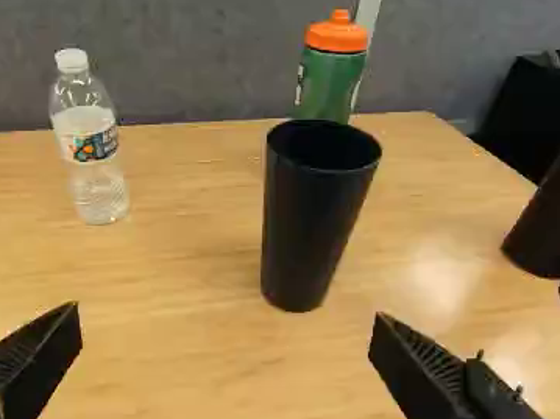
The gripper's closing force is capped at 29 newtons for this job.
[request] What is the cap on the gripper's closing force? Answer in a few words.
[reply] 29 newtons
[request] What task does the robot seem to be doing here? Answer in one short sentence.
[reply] The gripper seems to be reaching toward items on a wooden table, perhaps to pick one up.
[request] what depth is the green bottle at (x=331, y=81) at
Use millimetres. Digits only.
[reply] 448
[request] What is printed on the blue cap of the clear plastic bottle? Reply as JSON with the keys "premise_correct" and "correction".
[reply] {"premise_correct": false, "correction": "The cap of the clear plastic bottle is white, not blue."}
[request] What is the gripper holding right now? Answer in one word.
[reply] Nothing
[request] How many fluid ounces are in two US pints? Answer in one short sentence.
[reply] Two US pints contain 32 US fluid ounces.
